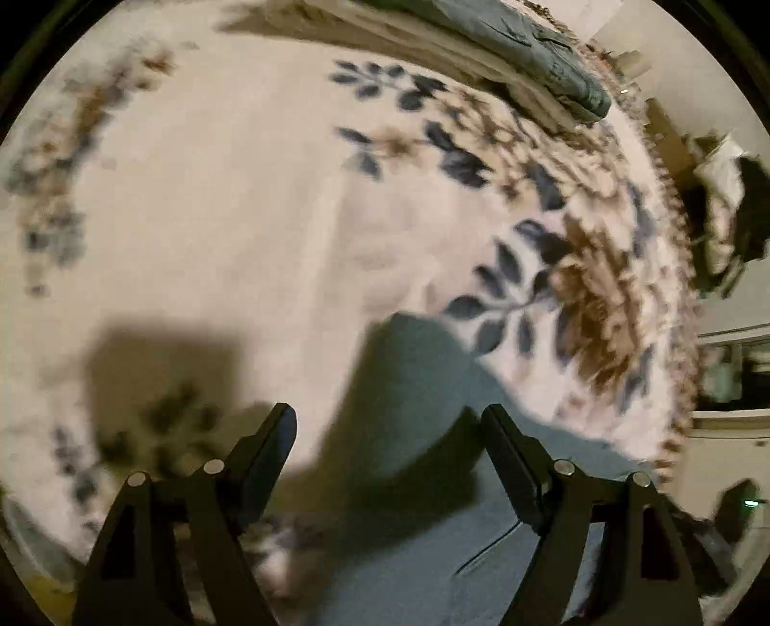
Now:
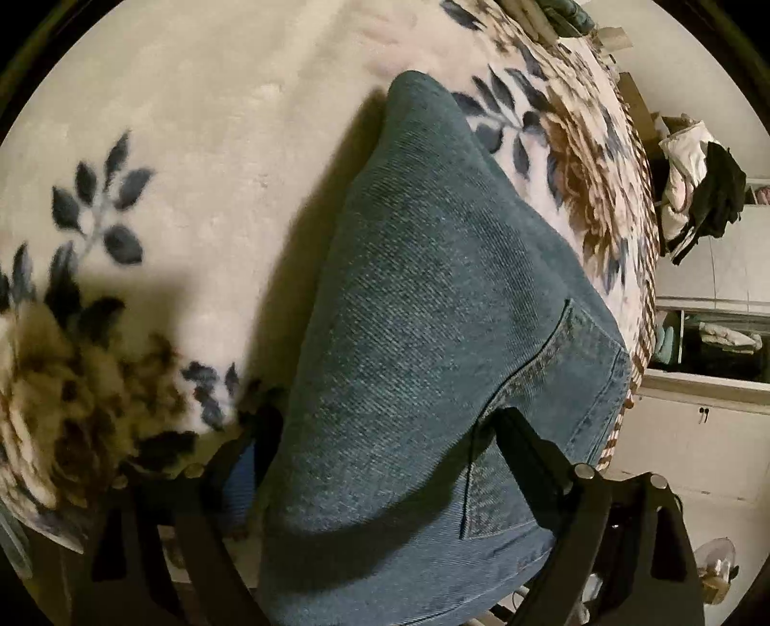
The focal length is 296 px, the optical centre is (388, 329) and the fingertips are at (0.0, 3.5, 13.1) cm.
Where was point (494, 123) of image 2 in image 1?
[497, 313]
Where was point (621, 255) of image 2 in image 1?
[643, 367]
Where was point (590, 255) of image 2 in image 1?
[602, 392]
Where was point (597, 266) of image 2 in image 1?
[611, 396]
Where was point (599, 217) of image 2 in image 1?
[616, 346]
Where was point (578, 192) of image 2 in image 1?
[592, 337]
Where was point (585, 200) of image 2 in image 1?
[600, 340]
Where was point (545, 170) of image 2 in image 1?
[553, 335]
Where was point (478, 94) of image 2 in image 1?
[480, 286]
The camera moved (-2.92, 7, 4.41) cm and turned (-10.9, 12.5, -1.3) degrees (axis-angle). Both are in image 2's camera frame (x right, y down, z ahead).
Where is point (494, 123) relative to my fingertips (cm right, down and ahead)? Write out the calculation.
Match in image 1: (497, 313)
Lens distortion: too large to triangulate
Estimated depth ≈ 12.0 cm
Right of the camera ≈ 5.6 cm
Down from the camera ≈ -10.8 cm
Offset = (right, down, depth) − fingertips = (5.6, -10.8, 12.0) − (0.0, 3.5, 13.1) = (5.6, -14.3, -1.1) cm
Between the fingers? no
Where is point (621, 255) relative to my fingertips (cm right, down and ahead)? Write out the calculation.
Match in image 1: (643, 367)
Lens distortion: significant, but it mostly cancels in the depth
With the camera's turn undone = (643, 367) rotated by (10.9, -12.5, 1.3) degrees = (546, 313)
Parallax in x = 546 − 621 = -75 px
Pixels from centre = 546 − 388 = 158 px
Depth = (focal length × move right − pixels from centre × move ahead) / parallax = (296 × (-2.92) − 158 × 4.41) / (-75) = (-864.32 − 696.78) / (-75) = -1561.1 / (-75) = 20.8 cm
Right of the camera ≈ 21.8 cm
Down from the camera ≈ -6.9 cm
Offset = (right, down, depth) − fingertips = (21.8, -6.9, 20.8) − (0.0, 3.5, 13.1) = (21.8, -10.4, 7.7) cm
Between the fingers? no
